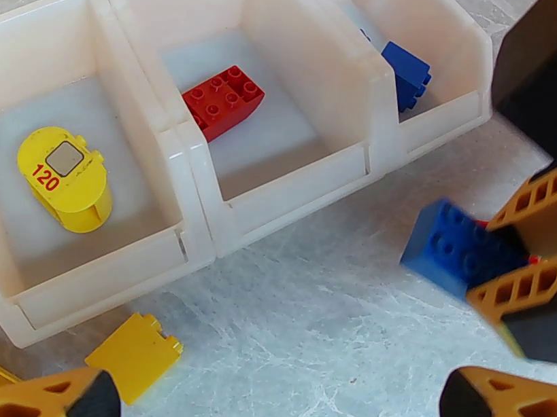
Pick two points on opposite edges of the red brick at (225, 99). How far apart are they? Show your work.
Real span ≈ 3.6 cm
Endpoints: (212, 76), (239, 123)
Span in the image = √((239 − 212)² + (123 − 76)²) = 54 px
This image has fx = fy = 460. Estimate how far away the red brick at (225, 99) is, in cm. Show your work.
Depth = focal length × real span ÷ span in the image = 460 × 3.6 ÷ 54 = 30.7 cm
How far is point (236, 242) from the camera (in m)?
0.24
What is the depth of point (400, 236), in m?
0.30
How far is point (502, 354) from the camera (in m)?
0.26
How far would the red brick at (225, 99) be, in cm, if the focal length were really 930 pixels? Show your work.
Depth = focal length × real span ÷ span in the image = 930 × 3.6 ÷ 54 = 62.0 cm
